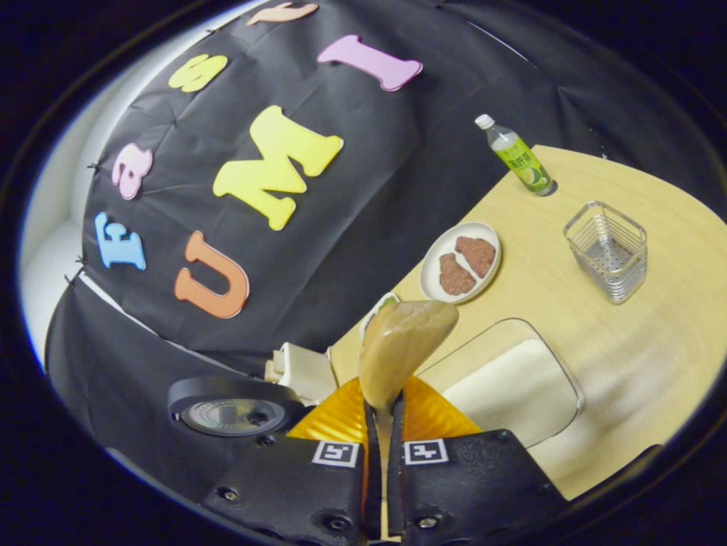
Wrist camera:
<question>Need depth of the spot at pixel (319, 309) from the camera. Answer in centimetres.</question>
<answer>In this image, the depth of the spot at pixel (319, 309) is roughly 85.2 cm.</answer>
<question>The spot at pixel (546, 249) vs the spot at pixel (437, 262), which is nearer the lens?</question>
<answer>For the spot at pixel (546, 249) versus the spot at pixel (437, 262), closer to the camera is the spot at pixel (546, 249).</answer>
<question>the depth at the spot at pixel (447, 205), in centimetres?</question>
<answer>Measured from the camera, the spot at pixel (447, 205) is 69.8 cm away.</answer>
